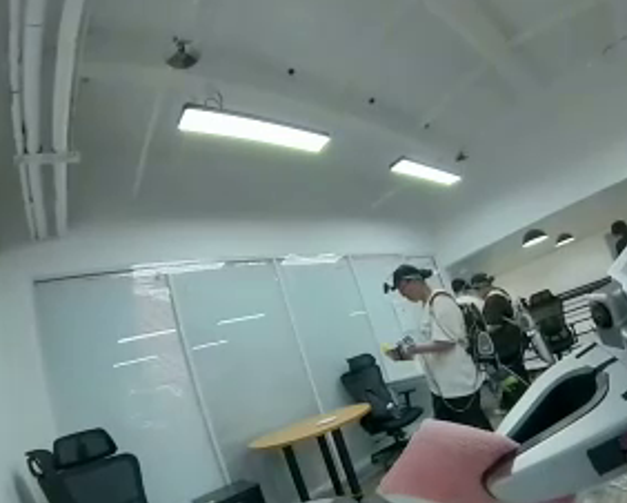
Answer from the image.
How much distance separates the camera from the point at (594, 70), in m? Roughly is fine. ~3.6 meters
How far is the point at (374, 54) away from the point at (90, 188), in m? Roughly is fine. ~2.9 meters
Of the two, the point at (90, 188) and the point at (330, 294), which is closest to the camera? the point at (90, 188)
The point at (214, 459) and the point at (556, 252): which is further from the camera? the point at (556, 252)
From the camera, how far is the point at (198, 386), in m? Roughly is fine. ~2.6 meters
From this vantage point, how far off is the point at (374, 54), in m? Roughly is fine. ~3.2 meters
